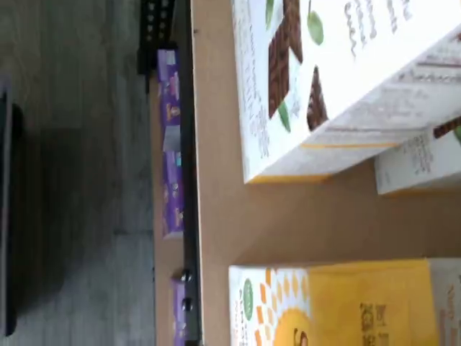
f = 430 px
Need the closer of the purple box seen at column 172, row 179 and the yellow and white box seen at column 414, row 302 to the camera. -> yellow and white box
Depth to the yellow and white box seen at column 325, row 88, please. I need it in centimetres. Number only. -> 15.4
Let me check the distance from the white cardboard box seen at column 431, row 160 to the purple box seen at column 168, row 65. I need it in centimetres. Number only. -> 59.8
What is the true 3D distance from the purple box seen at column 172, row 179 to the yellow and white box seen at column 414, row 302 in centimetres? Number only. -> 61.1
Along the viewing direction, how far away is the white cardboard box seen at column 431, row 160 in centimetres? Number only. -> 24.5
